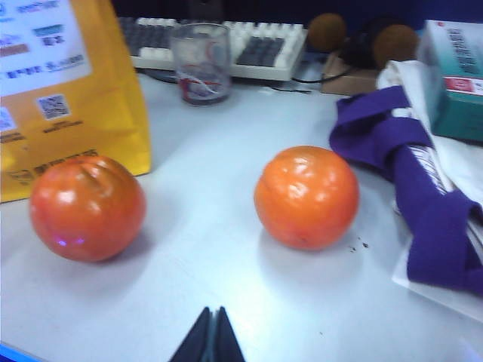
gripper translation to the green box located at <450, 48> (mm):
186 right, 21 up, 266 forward
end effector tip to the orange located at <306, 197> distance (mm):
140
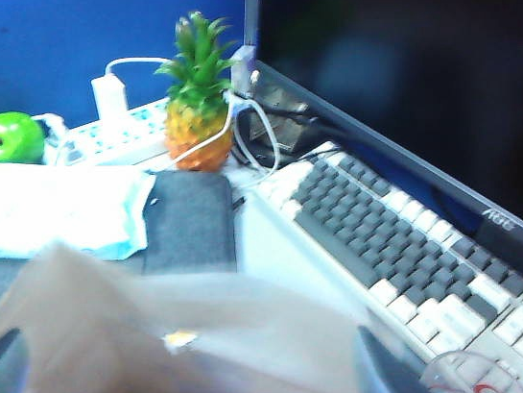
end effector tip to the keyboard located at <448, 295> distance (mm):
424
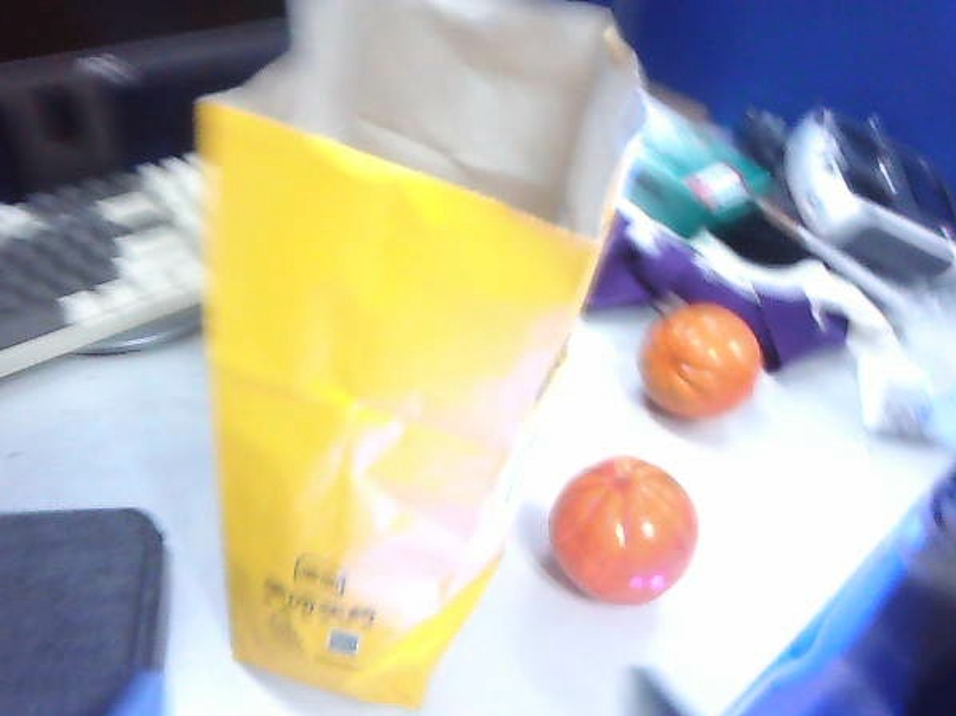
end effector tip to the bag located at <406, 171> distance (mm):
109
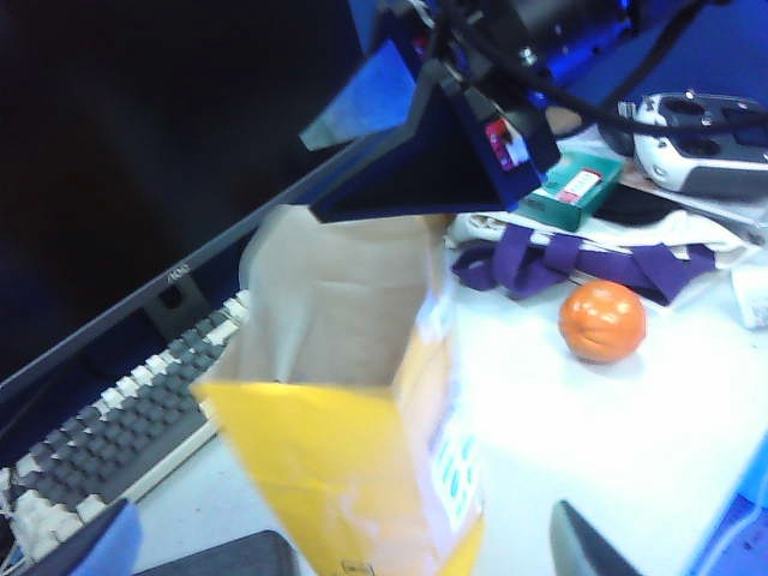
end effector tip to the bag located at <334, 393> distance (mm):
139
